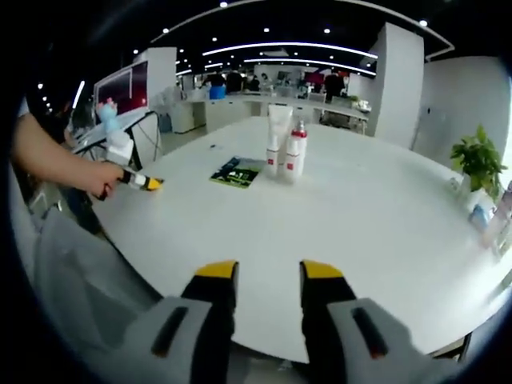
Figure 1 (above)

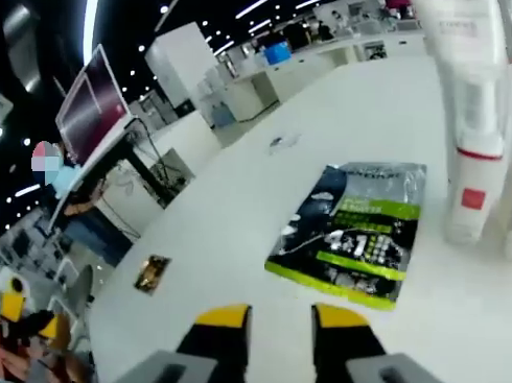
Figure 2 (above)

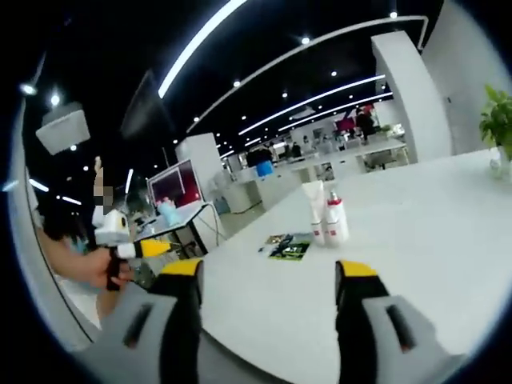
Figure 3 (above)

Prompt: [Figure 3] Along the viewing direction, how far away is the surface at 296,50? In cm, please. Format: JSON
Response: {"result_cm": 203}

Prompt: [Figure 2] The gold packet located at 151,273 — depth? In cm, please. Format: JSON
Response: {"result_cm": 27}

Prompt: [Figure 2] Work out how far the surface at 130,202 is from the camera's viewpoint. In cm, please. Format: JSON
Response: {"result_cm": 153}

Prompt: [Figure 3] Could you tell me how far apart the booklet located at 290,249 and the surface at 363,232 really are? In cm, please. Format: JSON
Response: {"result_cm": 24}

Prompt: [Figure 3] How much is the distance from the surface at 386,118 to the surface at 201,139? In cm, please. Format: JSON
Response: {"result_cm": 610}

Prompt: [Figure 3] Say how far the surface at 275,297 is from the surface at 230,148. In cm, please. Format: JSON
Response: {"result_cm": 551}

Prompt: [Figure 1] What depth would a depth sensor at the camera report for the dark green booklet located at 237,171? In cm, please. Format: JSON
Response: {"result_cm": 47}

